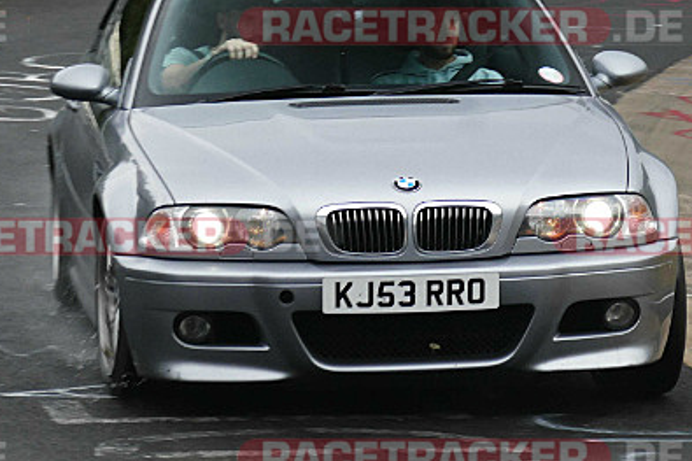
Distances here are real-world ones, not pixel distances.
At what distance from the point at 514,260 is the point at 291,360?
789mm

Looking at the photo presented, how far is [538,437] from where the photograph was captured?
14318mm

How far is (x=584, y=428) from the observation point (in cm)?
1457

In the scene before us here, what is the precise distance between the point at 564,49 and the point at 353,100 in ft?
4.40

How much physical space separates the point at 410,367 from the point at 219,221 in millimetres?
773

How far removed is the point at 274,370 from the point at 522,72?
281 centimetres

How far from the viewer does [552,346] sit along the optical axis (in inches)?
567

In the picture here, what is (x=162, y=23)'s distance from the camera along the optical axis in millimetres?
16691

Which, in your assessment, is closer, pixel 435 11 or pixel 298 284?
pixel 298 284

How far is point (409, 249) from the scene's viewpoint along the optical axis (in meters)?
14.1

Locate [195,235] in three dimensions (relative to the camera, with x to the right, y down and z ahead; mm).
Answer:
(-484, 17, 14284)

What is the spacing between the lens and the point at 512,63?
54.8 ft

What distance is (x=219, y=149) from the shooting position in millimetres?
14911

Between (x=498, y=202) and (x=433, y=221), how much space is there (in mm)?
243

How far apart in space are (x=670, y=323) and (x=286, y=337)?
4.98 ft

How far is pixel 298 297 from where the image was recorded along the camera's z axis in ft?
46.0

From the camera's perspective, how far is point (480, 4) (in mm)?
16910

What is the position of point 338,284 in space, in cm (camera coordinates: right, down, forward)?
(-2, 17, 1400)

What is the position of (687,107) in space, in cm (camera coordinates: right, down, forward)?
(215, -77, 2793)

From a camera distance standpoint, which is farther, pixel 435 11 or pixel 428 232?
pixel 435 11
